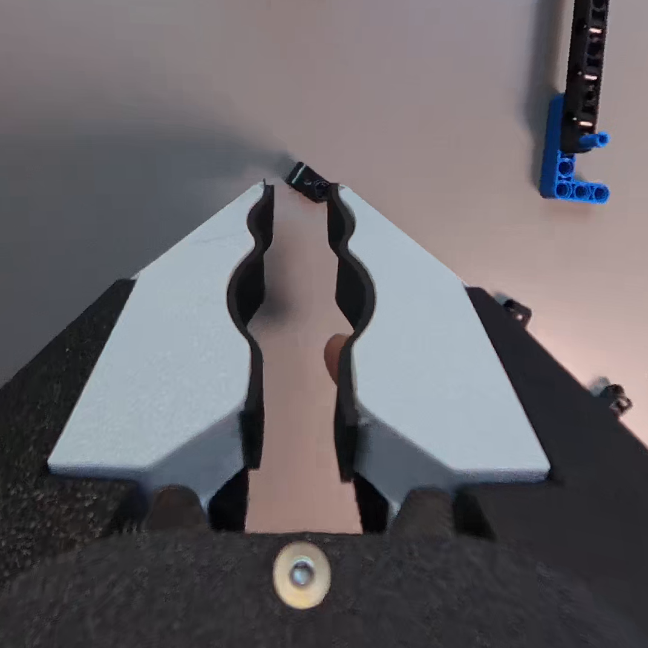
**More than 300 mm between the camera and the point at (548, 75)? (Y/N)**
N

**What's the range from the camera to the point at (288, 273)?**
166 mm

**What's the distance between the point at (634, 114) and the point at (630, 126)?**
5 mm

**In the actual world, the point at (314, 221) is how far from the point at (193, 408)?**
103 mm

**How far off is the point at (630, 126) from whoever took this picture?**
183 mm

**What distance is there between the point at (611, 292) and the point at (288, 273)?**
130 mm

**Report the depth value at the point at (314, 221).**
163 mm

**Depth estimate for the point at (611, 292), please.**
198 mm

